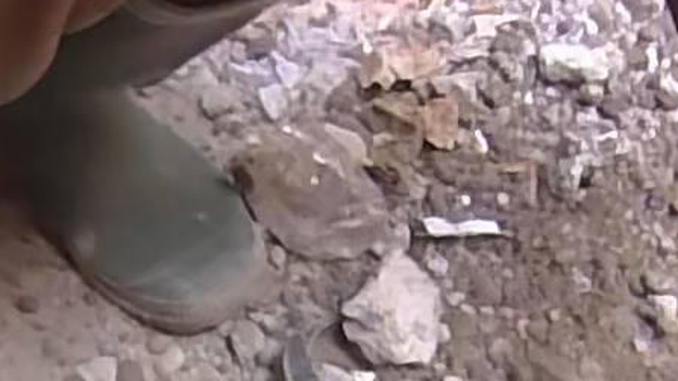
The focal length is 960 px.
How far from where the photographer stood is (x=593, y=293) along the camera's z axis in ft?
1.961

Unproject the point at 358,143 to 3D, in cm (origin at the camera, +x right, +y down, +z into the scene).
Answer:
(1.3, -3.1, 64.5)

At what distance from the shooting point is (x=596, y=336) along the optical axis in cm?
58.0

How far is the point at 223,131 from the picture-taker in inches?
26.35

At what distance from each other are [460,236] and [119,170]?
21.6cm

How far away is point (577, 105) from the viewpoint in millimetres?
688

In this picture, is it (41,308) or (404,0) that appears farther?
(404,0)

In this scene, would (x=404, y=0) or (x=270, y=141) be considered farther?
(x=404, y=0)

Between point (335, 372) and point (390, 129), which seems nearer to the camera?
point (335, 372)

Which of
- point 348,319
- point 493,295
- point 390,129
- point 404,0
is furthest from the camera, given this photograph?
point 404,0

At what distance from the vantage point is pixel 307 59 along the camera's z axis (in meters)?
0.712

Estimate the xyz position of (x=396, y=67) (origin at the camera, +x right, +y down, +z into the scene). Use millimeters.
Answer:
(41, -87, 684)

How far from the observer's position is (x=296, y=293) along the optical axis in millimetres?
590

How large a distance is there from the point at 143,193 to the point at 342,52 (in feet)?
0.706

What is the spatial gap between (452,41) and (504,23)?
52 millimetres

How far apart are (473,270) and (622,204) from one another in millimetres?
107

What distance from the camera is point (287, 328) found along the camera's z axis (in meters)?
0.574

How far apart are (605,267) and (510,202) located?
72 millimetres

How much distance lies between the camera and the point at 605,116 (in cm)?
67.2

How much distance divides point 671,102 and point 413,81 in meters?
0.180

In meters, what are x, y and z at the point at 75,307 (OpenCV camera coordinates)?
(-0.159, 0.070, 0.580)

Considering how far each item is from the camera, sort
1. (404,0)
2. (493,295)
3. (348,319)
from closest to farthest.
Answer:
(348,319) → (493,295) → (404,0)

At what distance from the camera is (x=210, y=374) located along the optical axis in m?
0.554
